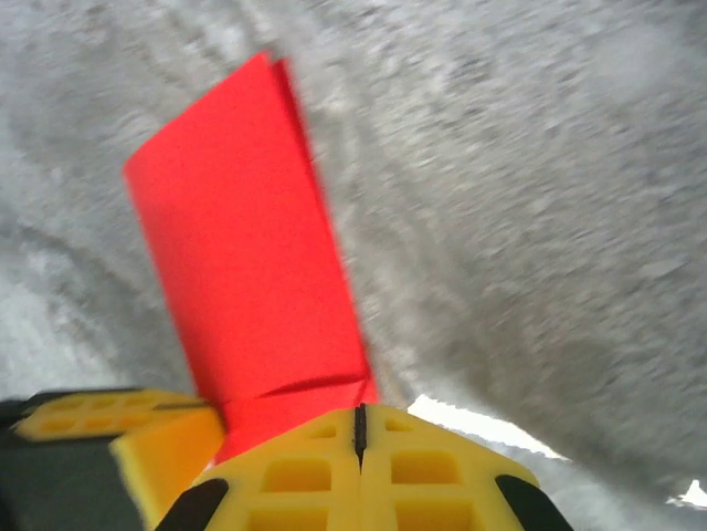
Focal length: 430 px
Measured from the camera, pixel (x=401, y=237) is 0.10 m away.
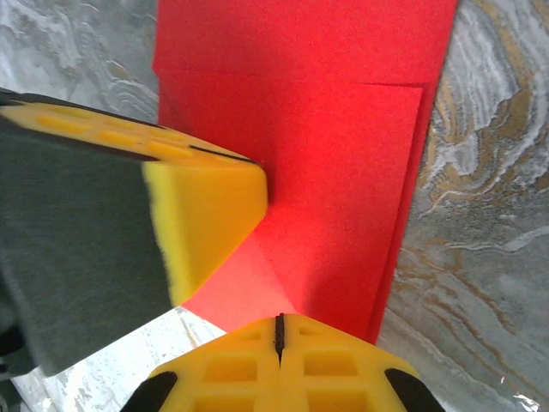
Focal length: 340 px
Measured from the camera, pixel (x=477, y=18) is 0.07 m away.
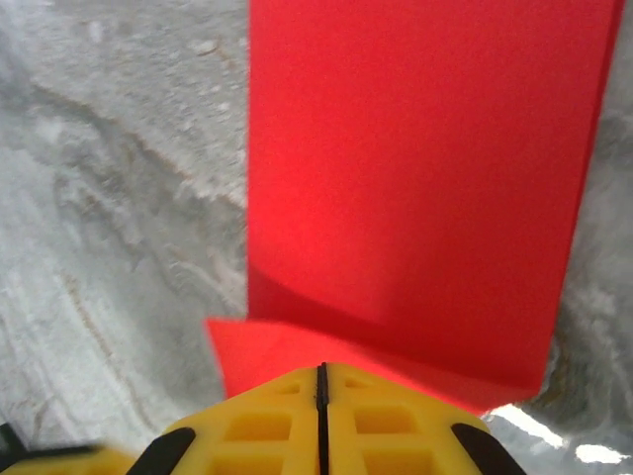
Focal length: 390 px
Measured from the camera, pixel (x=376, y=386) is 0.08 m away.
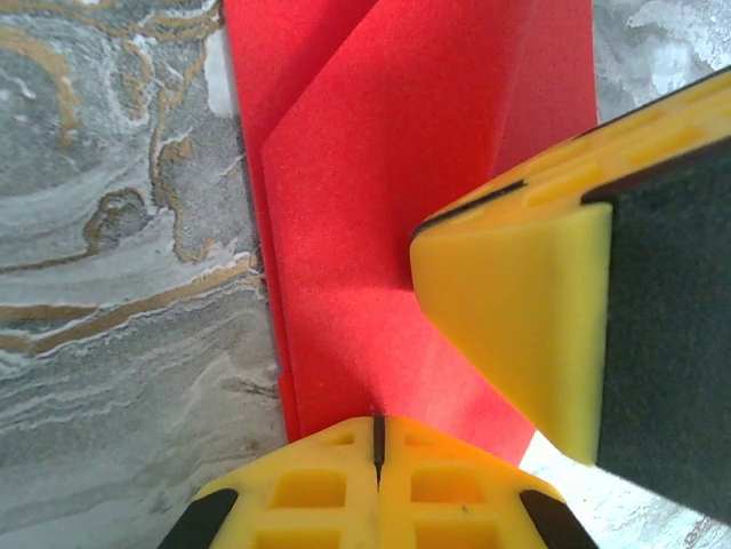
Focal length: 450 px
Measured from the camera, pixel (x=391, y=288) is 0.09 m away.
